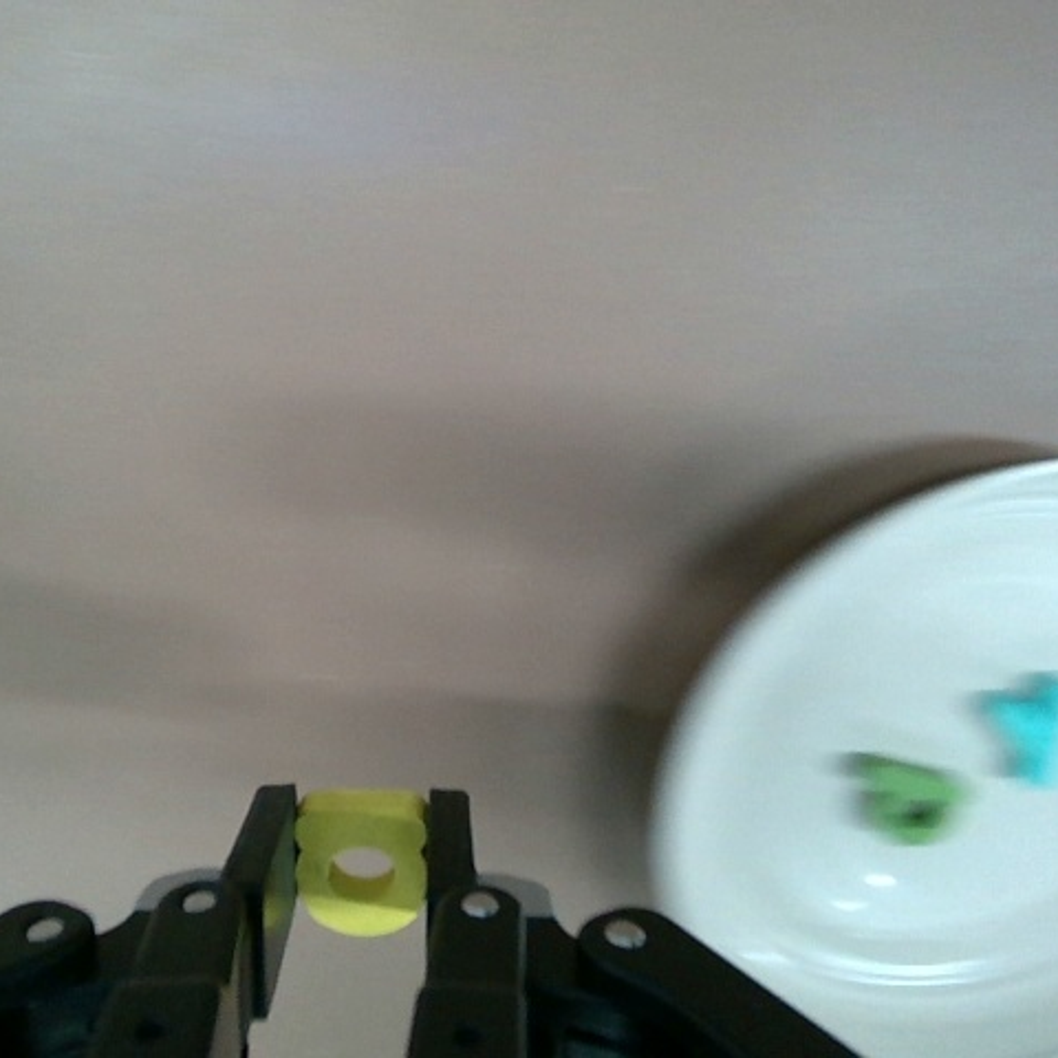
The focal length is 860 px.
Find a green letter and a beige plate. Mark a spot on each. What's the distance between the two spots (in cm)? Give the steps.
Green letter: pixel (907, 799), depth ≈ 24.5 cm
Beige plate: pixel (814, 882), depth ≈ 26.0 cm
Offset across the image ≈ 3.6 cm
Depth offset = 26.0 − 24.5 = 1.5 cm
Total distance = √(offset across the image² + depth offset²) = √(3.6² + 1.5²) = 3.9 cm
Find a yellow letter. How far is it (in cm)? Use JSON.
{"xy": [360, 862], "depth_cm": 15.7}
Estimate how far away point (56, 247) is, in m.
0.203
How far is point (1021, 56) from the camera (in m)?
0.196
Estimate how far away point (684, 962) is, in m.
0.104
